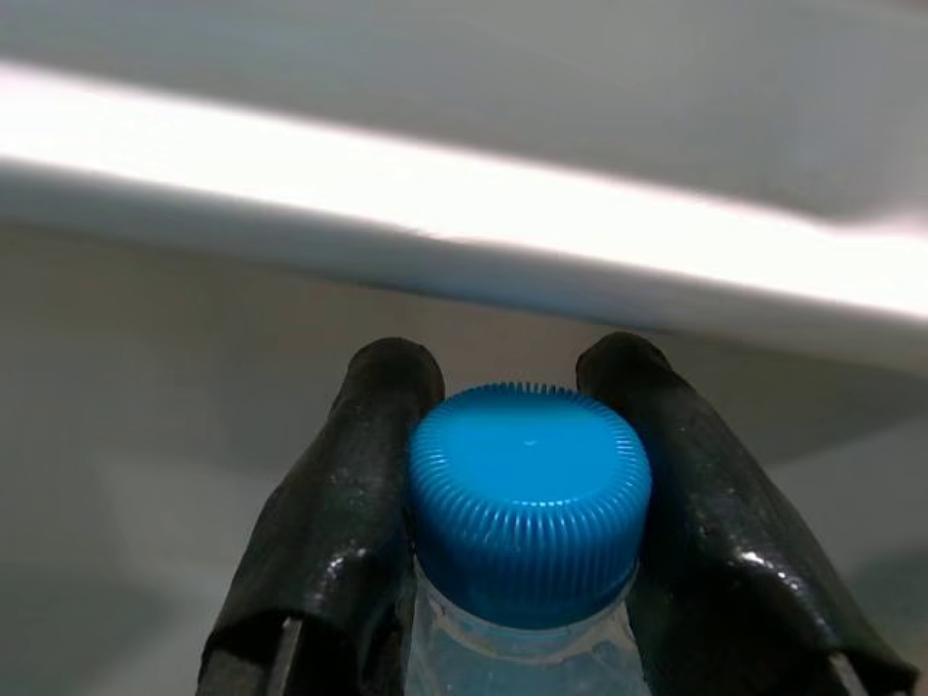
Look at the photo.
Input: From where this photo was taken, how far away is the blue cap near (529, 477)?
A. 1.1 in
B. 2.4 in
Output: B. 2.4 in
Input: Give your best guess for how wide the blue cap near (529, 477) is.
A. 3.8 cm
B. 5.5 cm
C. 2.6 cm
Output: C. 2.6 cm
